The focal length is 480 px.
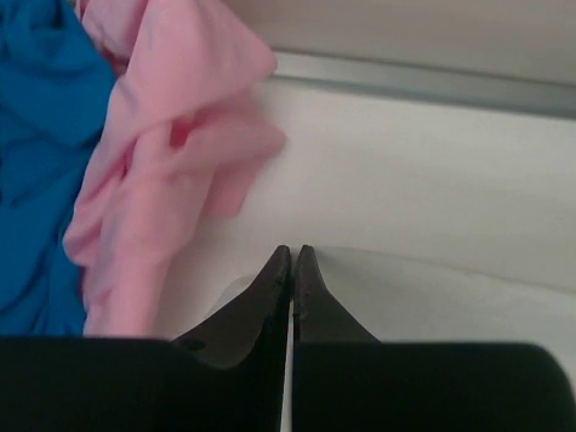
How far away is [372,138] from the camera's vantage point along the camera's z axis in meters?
0.38

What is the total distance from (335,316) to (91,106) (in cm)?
27.1

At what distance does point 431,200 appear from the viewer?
1.211ft

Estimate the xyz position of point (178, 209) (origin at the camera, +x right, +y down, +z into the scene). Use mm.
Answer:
(-58, -4, 260)

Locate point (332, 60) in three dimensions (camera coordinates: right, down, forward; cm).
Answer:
(3.7, -12.9, 38.9)

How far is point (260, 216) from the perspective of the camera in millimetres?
362

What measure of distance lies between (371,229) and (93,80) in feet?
0.72

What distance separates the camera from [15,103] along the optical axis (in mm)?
316

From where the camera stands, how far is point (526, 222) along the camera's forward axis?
14.51 inches

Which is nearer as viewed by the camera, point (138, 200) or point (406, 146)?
point (138, 200)

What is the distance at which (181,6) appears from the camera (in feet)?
0.87

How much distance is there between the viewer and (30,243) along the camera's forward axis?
0.32 metres

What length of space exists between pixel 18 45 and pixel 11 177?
0.287 feet

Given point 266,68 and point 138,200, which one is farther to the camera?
point 266,68

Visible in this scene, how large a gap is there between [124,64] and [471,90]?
0.27 meters

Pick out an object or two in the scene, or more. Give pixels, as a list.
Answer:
- pale cloth (495,313)

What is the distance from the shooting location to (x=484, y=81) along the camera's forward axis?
39.1cm

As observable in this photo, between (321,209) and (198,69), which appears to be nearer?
(198,69)
